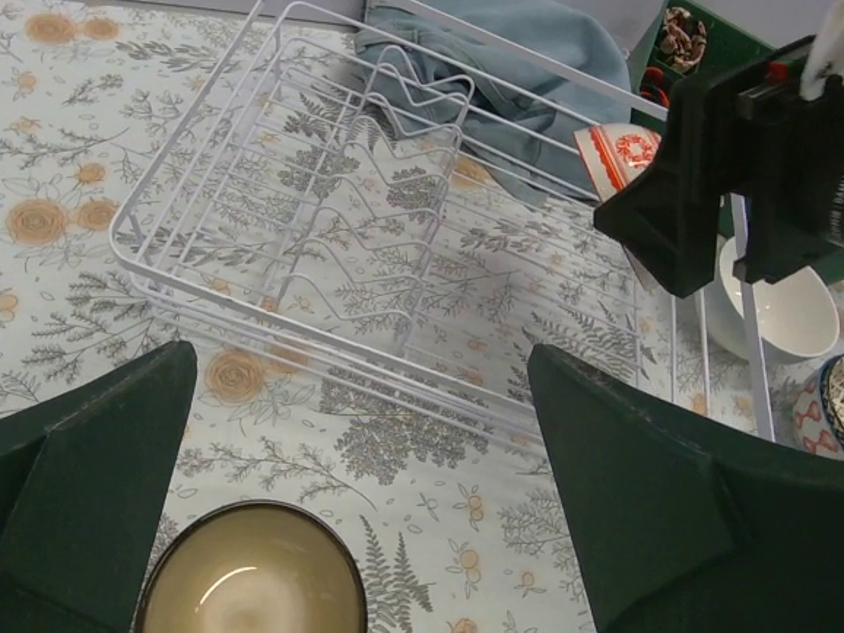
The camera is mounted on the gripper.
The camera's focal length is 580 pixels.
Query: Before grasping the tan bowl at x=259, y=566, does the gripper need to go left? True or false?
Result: true
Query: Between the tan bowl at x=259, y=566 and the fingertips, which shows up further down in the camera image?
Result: In the camera image, the tan bowl at x=259, y=566 appears further down.
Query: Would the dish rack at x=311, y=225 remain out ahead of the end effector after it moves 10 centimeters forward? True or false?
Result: true
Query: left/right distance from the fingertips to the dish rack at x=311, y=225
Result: That's 4.5 centimeters to the left.
